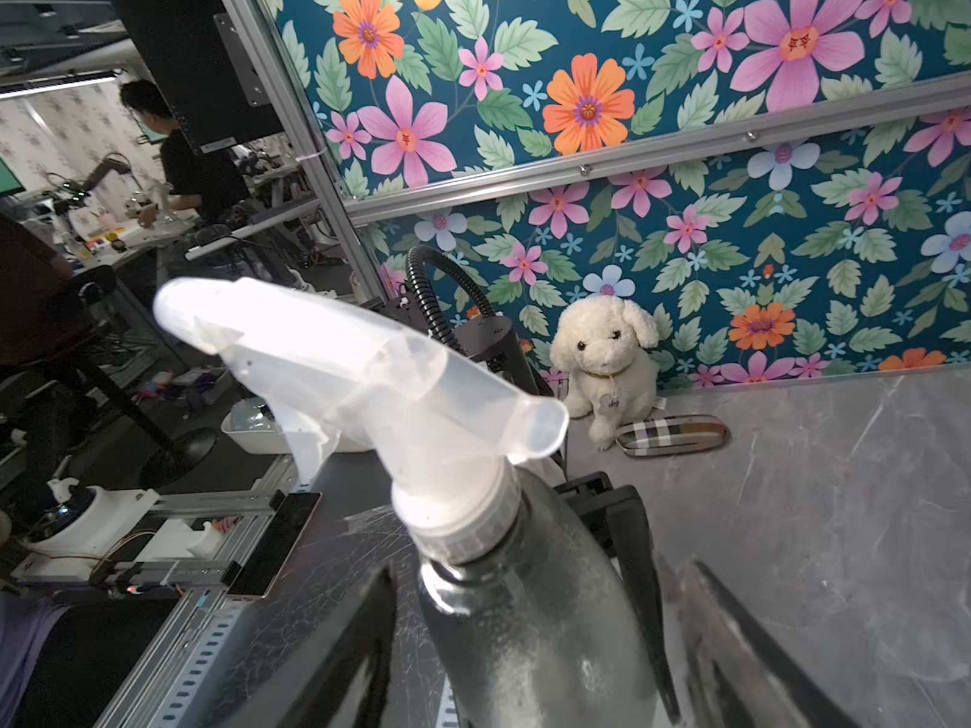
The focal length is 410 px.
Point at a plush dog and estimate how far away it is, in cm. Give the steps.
Pixel: (605, 325)
Opposite edges: (588, 297), (629, 422)
Size in pixels = sqrt((629 - 588)^2 + (422 - 297)^2) = 132 px
True size ≈ 20.7 cm
Distance = focal length * true size / size in pixels = 410 * 20.7 / 132 = 64.3 cm
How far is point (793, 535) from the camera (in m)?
0.516
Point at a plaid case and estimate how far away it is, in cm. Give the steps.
Pixel: (678, 434)
Opposite edges: (617, 441), (727, 428)
Size in pixels = sqrt((727 - 617)^2 + (441 - 428)^2) = 111 px
True size ≈ 16.6 cm
Distance = focal length * true size / size in pixels = 410 * 16.6 / 111 = 61.3 cm
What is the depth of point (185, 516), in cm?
76.6
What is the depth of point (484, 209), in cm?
62.8
